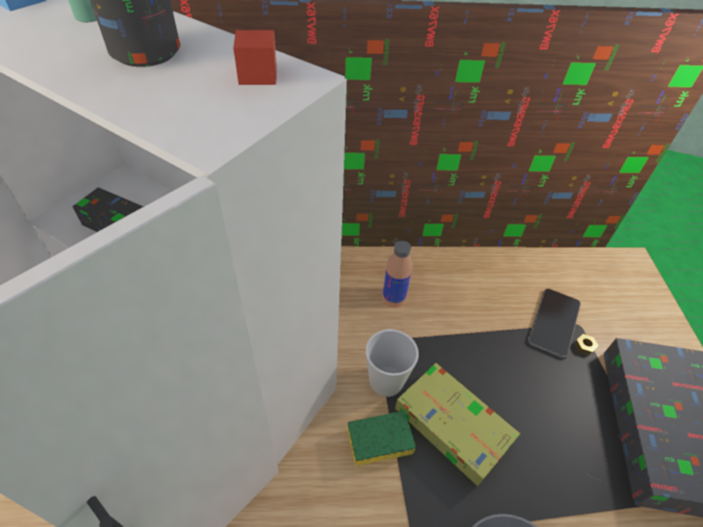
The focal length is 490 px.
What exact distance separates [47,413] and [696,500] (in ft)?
2.707

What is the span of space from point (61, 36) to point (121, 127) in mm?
173

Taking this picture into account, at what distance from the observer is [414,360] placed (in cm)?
79.1

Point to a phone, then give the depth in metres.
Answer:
(554, 323), 0.949 metres

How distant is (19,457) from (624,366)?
0.861 meters

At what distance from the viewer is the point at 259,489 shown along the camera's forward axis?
72.7 cm

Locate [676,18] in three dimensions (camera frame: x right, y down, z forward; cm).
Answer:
(56.3, -42.4, 84.4)

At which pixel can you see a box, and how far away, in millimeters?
(457, 422), 779 millimeters

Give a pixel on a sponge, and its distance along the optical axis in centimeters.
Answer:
[380,437], 76.7 centimeters

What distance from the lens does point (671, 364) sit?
0.843 metres

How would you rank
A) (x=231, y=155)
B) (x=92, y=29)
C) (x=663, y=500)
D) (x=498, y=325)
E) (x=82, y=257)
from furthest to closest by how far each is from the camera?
(x=498, y=325) > (x=663, y=500) > (x=92, y=29) > (x=231, y=155) > (x=82, y=257)

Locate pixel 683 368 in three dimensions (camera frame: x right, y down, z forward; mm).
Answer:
(572, 181, 839)

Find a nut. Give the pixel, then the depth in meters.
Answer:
(588,342), 0.924 meters

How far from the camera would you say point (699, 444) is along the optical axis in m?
0.751

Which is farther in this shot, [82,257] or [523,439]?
[523,439]

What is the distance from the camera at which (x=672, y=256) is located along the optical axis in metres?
2.298

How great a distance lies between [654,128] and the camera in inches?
39.84

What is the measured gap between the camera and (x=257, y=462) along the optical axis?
66.0 cm

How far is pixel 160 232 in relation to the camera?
309 millimetres

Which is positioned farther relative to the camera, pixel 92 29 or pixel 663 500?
pixel 663 500

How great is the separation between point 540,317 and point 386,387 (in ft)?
1.188
